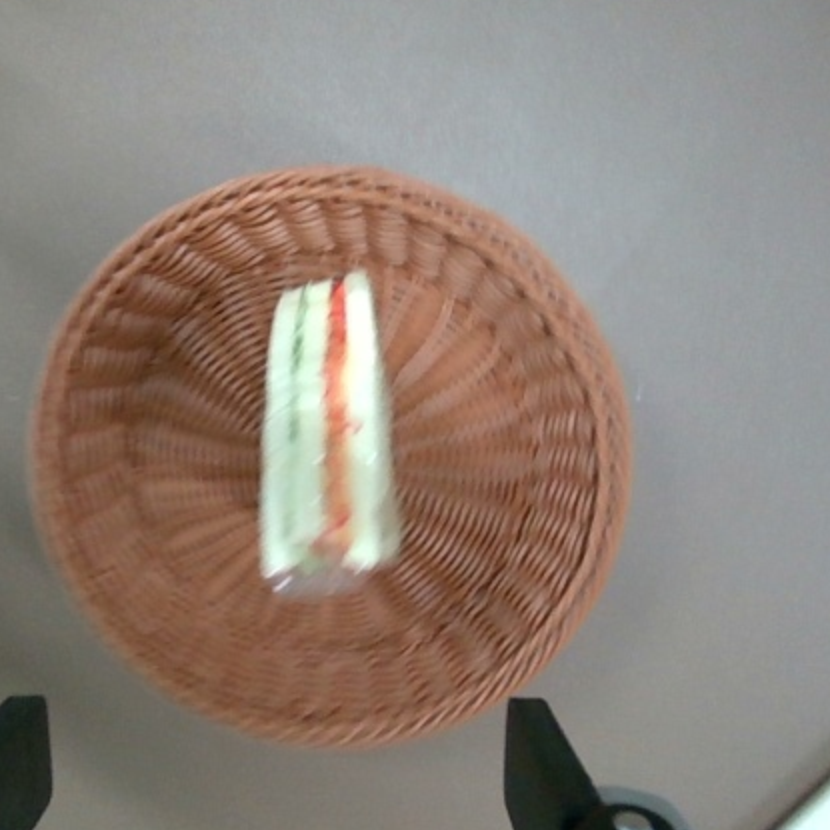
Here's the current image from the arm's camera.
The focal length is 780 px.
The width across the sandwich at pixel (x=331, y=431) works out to 5.5 cm.
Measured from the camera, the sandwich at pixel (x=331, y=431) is 32.9 cm away.
